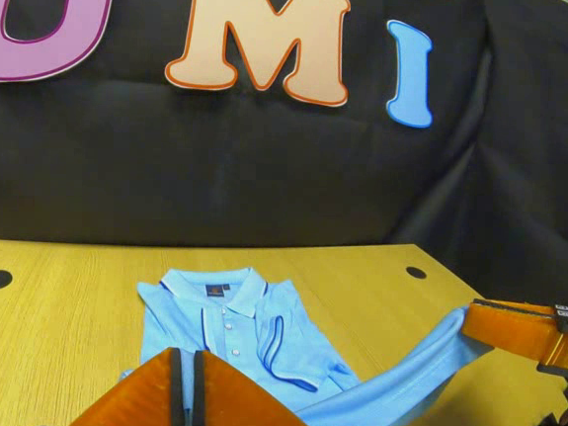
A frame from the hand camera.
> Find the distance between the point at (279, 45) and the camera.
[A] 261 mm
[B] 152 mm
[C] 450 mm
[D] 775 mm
[C]
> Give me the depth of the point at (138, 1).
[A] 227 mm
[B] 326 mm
[B]
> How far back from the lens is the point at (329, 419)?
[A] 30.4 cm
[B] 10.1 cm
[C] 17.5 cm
[C]
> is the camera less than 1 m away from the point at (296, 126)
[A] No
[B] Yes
[B]
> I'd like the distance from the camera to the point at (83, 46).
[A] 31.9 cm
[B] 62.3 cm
[A]
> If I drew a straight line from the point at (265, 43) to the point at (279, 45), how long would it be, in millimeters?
24 mm.
